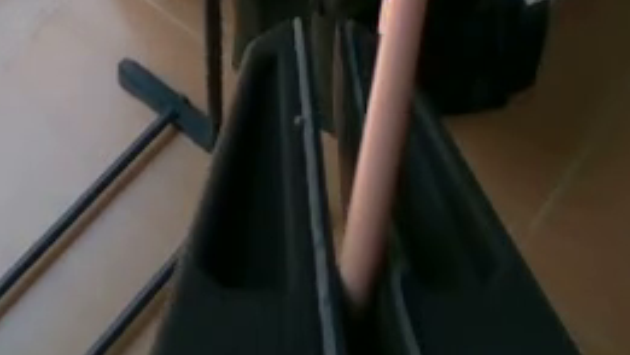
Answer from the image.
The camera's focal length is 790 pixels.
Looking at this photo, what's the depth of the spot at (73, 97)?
124.5 cm

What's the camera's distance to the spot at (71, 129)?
122.2 cm

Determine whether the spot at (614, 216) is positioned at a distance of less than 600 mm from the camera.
Nope

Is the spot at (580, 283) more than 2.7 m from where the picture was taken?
Nope

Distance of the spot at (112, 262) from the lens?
114.0 cm

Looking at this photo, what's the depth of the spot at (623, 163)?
130.6 cm

